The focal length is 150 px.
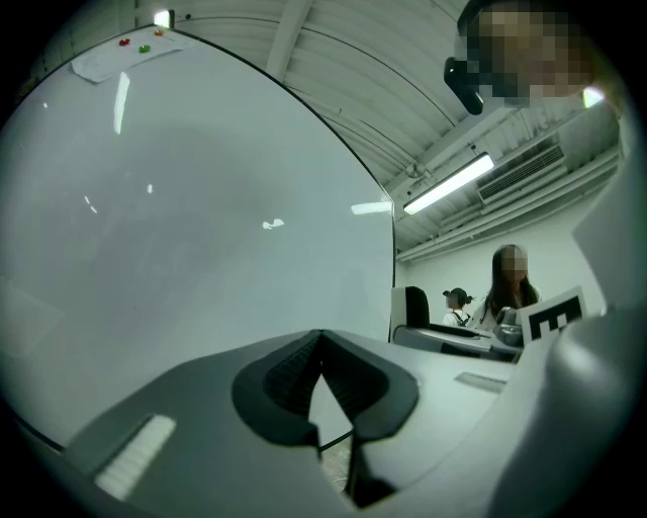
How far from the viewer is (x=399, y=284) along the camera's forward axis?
107.38 inches

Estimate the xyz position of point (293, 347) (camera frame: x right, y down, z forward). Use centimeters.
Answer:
(-1.7, 5.1, 7.9)

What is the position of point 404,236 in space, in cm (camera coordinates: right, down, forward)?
(149.2, -41.4, 260.4)

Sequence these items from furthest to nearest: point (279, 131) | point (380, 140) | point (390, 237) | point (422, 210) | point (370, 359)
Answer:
point (422, 210) > point (380, 140) > point (390, 237) > point (279, 131) > point (370, 359)

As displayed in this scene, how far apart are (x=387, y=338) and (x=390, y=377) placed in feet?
1.52

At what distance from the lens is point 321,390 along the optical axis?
0.24m

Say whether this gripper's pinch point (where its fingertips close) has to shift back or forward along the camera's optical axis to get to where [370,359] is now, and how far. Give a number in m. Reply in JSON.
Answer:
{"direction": "back", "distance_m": 0.046}

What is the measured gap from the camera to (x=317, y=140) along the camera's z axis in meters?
0.32

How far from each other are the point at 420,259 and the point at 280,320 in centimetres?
314.2

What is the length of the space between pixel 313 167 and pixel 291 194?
103 millimetres

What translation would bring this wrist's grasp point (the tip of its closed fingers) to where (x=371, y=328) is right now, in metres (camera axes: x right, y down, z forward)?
(0.117, 0.129, 0.260)

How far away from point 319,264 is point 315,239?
1.83 inches

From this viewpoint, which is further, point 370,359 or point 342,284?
point 342,284

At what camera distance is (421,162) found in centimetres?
125.7

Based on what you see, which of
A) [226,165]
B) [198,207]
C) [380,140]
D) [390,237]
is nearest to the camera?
[198,207]

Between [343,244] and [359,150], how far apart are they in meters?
1.59

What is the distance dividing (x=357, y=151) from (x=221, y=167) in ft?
5.58

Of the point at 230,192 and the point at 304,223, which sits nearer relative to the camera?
the point at 230,192

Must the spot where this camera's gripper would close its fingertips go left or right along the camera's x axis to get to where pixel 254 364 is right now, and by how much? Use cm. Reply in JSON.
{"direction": "left", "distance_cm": 3.9}

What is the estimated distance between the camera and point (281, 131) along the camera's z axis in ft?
0.80

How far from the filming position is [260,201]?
0.21 m

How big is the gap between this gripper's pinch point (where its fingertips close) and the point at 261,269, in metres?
0.13

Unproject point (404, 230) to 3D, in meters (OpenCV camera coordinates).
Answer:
(1.408, -0.496, 2.450)

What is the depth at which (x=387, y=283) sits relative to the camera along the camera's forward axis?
460 mm

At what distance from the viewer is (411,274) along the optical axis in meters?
2.81

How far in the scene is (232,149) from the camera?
17.7 cm

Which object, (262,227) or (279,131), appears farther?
(279,131)
